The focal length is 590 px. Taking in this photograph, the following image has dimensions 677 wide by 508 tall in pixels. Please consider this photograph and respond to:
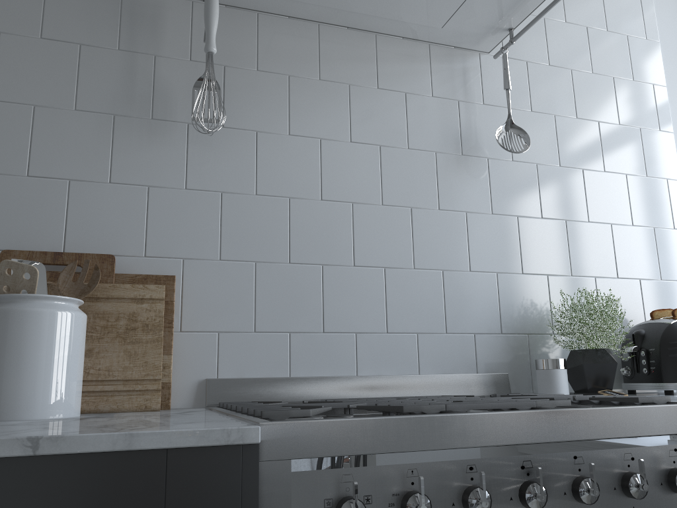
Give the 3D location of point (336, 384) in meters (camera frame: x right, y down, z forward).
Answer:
(0.00, 0.31, 1.38)

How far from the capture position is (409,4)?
1.52 metres

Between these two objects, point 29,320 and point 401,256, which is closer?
point 29,320

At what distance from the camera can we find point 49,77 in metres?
1.33

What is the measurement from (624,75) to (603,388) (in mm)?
1077

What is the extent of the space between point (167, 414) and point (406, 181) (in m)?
0.87

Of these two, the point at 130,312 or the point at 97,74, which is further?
the point at 97,74

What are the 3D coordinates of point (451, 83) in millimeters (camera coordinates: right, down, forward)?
(326, -494, 1694)

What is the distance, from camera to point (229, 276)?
1370 millimetres

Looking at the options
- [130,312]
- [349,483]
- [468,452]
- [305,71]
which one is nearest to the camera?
[349,483]

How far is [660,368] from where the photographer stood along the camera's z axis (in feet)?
4.87

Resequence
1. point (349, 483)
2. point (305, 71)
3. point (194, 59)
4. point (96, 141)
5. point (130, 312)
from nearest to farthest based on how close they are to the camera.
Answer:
point (349, 483), point (130, 312), point (96, 141), point (194, 59), point (305, 71)

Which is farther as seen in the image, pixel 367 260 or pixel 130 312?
pixel 367 260

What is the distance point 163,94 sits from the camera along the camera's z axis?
1.41 m

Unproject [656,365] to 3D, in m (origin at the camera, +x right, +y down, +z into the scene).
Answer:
(0.81, 0.28, 1.50)

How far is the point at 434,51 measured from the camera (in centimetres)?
170

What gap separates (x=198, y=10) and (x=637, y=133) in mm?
1398

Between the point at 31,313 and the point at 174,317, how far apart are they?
1.13 feet

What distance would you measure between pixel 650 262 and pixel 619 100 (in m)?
0.53

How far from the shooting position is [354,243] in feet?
4.89

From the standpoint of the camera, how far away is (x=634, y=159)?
1.86 meters

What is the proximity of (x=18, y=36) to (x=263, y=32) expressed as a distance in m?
0.57

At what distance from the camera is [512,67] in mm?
1779
